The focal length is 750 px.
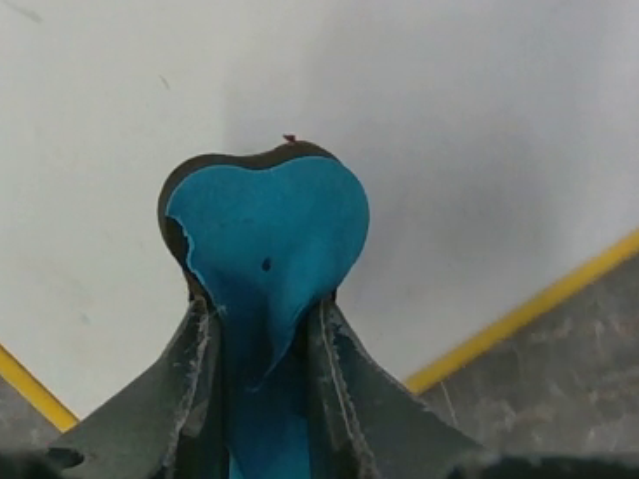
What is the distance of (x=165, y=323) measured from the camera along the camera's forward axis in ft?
0.66

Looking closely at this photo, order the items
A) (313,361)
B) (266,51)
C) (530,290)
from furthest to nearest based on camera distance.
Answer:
(530,290) → (266,51) → (313,361)

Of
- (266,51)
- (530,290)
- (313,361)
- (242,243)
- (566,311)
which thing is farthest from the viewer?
(566,311)

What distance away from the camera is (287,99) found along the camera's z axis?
182mm

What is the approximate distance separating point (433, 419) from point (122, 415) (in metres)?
0.04

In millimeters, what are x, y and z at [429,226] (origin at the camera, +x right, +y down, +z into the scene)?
(29, -4, 202)

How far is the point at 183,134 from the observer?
18.1 centimetres

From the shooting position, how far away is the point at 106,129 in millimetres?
177

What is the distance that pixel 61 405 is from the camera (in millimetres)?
203

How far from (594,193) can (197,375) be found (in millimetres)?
143

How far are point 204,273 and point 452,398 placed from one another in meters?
0.14

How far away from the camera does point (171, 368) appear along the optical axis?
0.340 feet

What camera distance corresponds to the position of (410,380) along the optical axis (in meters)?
0.22

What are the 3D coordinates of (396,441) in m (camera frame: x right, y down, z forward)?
(0.008, 0.021, 0.080)

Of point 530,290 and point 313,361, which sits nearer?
point 313,361

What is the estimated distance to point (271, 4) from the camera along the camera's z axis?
0.17 metres

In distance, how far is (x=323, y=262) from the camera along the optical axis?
0.442ft

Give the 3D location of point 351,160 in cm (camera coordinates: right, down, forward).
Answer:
(0.8, -2.0, 19.1)

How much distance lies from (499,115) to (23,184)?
0.12 metres

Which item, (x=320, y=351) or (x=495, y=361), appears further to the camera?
(x=495, y=361)

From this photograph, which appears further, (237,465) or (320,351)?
(237,465)

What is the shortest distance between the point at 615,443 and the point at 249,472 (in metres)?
0.14
